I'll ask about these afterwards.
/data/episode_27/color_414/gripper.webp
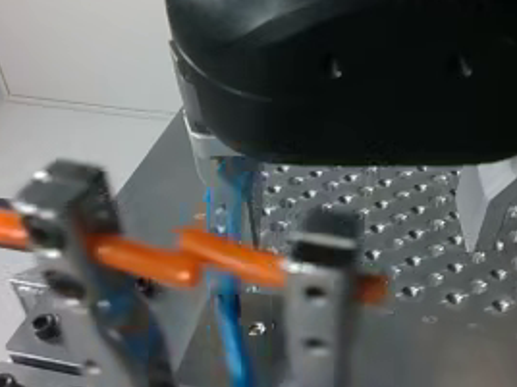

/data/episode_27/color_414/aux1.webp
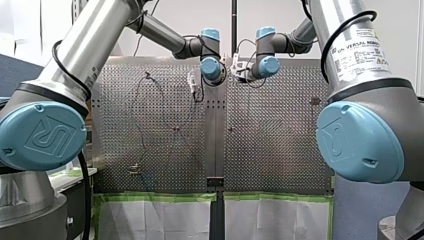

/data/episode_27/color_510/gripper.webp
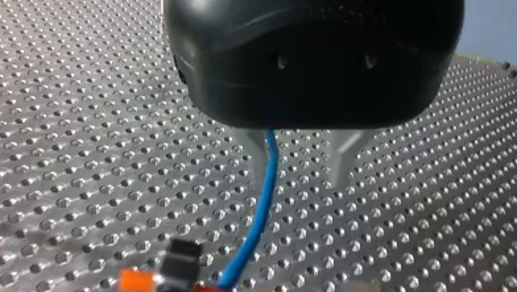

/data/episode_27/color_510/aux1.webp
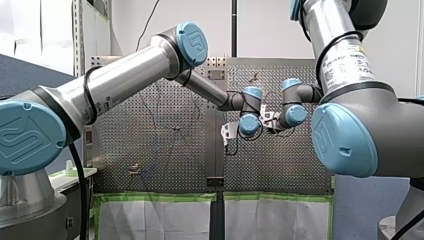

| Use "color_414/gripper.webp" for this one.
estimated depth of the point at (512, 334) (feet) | 0.8 |
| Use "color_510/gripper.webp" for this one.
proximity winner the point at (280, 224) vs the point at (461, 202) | point at (280, 224) |
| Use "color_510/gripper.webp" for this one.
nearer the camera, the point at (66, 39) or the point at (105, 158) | point at (105, 158) |
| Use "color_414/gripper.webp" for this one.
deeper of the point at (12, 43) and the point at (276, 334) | point at (12, 43) |
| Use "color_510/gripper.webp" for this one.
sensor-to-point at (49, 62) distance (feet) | 1.3 |
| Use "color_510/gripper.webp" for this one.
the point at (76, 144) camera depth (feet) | 1.1 |
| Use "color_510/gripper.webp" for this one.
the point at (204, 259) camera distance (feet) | 0.8 |
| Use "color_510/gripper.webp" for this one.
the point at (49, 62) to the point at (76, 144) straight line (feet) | 0.4 |
